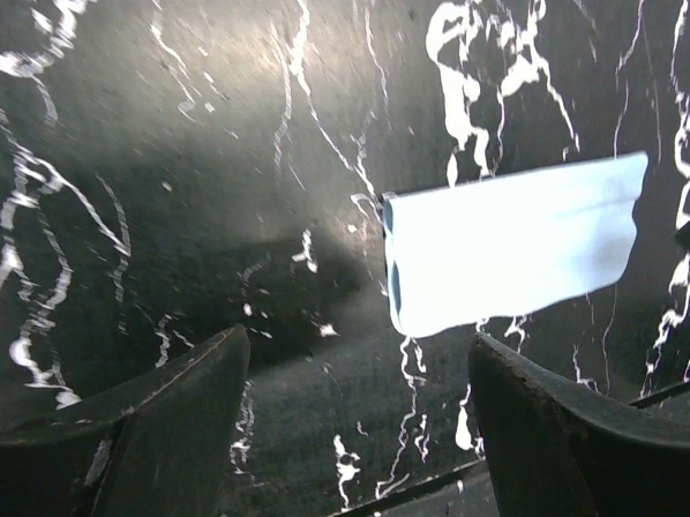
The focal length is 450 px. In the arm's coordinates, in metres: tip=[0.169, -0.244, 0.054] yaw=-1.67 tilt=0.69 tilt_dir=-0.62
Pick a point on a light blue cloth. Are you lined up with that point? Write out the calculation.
Light blue cloth: pixel (511, 245)
Going straight down, the gripper lands at: (321, 302)
Error right in the image: about 0.090 m
Error up in the image: about 0.017 m
Image right, in the arm's axes = (cos(yaw), sin(yaw)) = (cos(-1.67), sin(-1.67)) = (-0.099, -0.995)
Image up, in the arm's axes = (-sin(yaw), cos(yaw)) = (0.995, -0.099)
Move = error right * image right + error up * image up = 0.090 * (-0.099, -0.995) + 0.017 * (0.995, -0.099) = (0.008, -0.091) m
New position = tip + move = (0.169, -0.244) + (0.008, -0.091) = (0.177, -0.335) m
Distance to move = sqrt(0.008^2 + (-0.091)^2) = 0.091 m
Lined up (within 0.02 m)? 0.091 >= 0.02, so no
